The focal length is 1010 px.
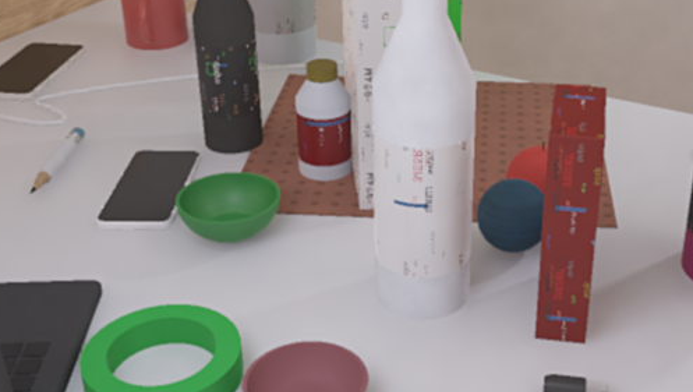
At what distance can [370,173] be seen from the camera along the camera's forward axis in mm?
920

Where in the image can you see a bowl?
(229, 204)

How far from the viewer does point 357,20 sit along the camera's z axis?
0.847 m

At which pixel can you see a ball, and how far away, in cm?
(512, 215), 83.2 cm

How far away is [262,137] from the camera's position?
3.501 feet

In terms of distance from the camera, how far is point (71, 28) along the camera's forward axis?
54.37 inches

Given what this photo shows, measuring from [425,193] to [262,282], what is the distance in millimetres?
182

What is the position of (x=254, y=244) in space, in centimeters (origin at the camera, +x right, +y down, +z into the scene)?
(-8.0, 4.2, 89.7)

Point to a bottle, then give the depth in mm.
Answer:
(423,144), 717 mm

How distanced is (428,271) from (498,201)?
0.107 m

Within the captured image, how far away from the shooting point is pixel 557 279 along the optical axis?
2.413 ft

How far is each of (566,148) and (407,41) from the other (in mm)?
133

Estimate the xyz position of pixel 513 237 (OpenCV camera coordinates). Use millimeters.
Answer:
(139, 35, 837)

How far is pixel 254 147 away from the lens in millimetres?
1052

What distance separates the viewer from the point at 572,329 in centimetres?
75.4

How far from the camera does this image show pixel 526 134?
3.493ft
